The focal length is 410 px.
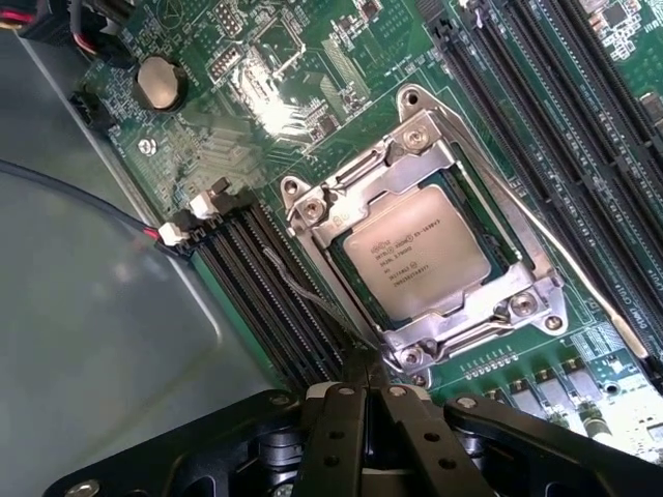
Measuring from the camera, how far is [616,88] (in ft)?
0.397

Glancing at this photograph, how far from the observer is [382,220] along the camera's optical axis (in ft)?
0.489

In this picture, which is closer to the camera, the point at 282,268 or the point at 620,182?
the point at 620,182

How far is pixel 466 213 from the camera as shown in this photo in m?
0.142

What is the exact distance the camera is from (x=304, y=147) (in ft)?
0.523

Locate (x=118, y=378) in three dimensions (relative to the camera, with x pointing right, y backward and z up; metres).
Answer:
(-0.072, -0.137, -0.042)

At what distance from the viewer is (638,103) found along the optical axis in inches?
4.85

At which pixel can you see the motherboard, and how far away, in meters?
(312, 62), 0.150 meters

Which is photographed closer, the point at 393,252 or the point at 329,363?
the point at 393,252

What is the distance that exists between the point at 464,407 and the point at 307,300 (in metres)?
0.086

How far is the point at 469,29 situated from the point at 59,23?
14.3cm

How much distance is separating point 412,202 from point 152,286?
0.362 ft

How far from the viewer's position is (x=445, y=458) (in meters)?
0.078

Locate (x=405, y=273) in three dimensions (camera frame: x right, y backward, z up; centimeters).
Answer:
(2.8, -15.2, -0.8)

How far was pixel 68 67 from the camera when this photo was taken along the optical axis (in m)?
0.187

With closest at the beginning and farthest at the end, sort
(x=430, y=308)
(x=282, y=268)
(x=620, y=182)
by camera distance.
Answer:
(x=620, y=182) → (x=430, y=308) → (x=282, y=268)

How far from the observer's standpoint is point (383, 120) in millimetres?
148

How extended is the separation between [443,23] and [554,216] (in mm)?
71
